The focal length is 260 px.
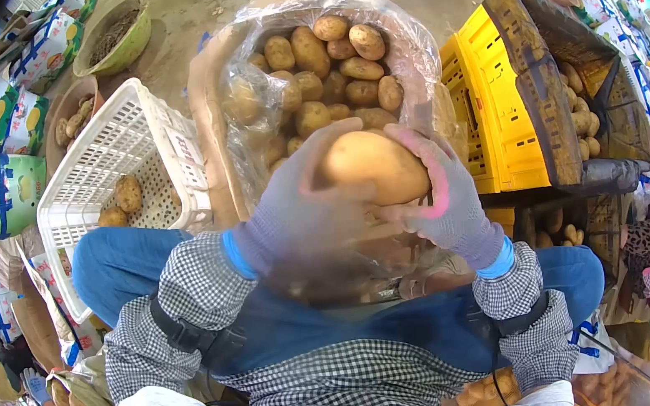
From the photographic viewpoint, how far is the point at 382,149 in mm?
219

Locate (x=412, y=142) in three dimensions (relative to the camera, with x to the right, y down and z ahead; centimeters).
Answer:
(7.9, -5.6, 22.1)

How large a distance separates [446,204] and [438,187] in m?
0.017

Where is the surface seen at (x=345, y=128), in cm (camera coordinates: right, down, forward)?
(1.9, -7.0, 23.2)

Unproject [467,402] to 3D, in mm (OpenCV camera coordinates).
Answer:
(466, 654, 549)

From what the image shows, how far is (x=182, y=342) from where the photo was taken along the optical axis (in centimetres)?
20.0

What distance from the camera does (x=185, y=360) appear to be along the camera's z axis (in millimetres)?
201

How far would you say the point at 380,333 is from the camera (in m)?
0.363

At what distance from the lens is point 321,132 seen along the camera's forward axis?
229mm

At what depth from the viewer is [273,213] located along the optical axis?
8.67 inches

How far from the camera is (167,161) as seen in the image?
372 millimetres

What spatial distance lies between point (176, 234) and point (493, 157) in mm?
604

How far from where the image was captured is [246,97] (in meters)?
0.426

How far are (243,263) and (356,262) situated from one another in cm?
21.7

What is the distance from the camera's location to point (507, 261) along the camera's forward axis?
219 mm

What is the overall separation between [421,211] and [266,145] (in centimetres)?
32.5

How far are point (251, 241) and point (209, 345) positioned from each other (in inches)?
5.67
